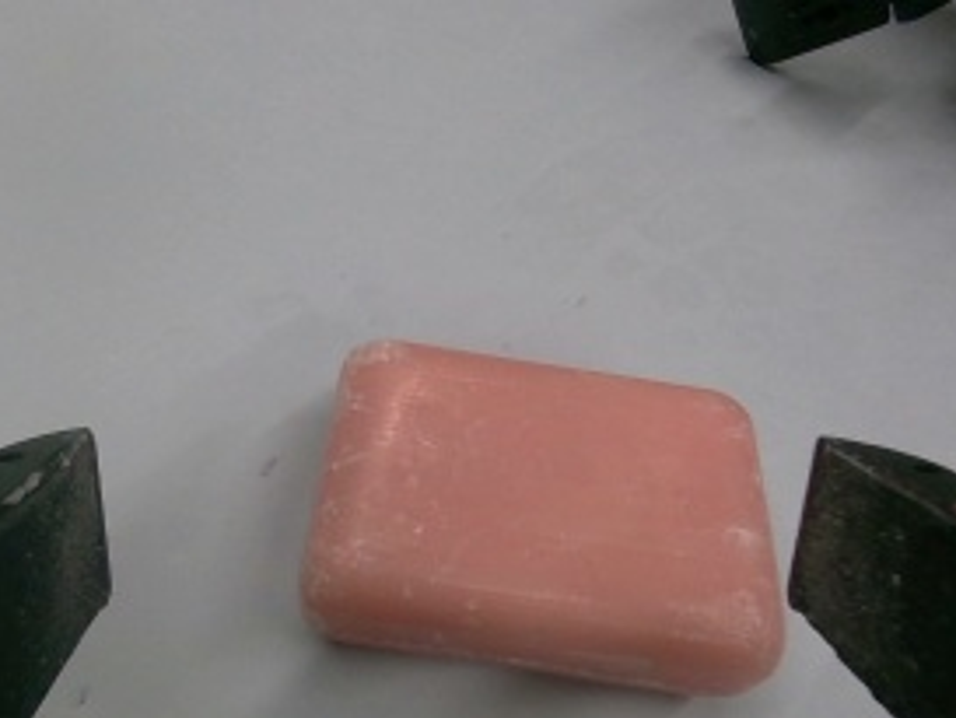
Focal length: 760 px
Q1. What size is the pink soap bar near (537,537) along its longest edge? Reply in plain English.
A1. Roughly 73 millimetres.

Q2. Teleop here, how wide is the pink soap bar near (537,537) so I can set the jaws? Reply in plain English.
A2. roughly 51 millimetres

Q3. What's the distance from my viewpoint to the pink soap bar near (537,537)? Reply in plain English.
A3. Maybe 119 millimetres.

